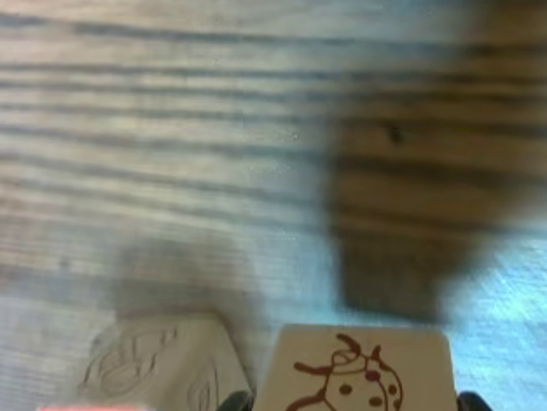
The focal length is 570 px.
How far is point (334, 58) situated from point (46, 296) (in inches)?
3.75

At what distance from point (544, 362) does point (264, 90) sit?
0.08 meters

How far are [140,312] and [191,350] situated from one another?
19 mm

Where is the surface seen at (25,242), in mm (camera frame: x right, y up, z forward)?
(-57, -9, 140)

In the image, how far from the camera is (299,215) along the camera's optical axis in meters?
0.11

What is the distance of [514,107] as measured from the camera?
89 mm

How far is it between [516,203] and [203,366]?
0.241 feet

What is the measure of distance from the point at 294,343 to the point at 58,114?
0.218ft

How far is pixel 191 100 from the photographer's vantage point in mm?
109

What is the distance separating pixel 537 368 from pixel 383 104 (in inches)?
2.49

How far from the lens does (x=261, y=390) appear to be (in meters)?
0.09

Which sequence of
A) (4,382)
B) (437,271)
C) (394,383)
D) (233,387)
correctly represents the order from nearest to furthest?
(394,383)
(437,271)
(233,387)
(4,382)

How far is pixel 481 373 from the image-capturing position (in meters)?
0.12

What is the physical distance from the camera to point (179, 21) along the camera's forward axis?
0.10 meters

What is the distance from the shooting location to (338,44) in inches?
3.71

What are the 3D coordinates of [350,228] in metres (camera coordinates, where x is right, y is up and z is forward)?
(0.015, -0.004, 0.109)

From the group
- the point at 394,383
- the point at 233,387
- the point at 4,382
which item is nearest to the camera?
the point at 394,383

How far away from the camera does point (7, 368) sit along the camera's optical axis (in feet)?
0.54

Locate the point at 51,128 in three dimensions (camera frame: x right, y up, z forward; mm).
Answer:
(-44, 16, 122)

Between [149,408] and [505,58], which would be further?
[149,408]

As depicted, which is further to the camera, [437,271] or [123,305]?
[123,305]

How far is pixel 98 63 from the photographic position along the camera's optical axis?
0.366 feet

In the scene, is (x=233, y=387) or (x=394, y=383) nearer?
(x=394, y=383)
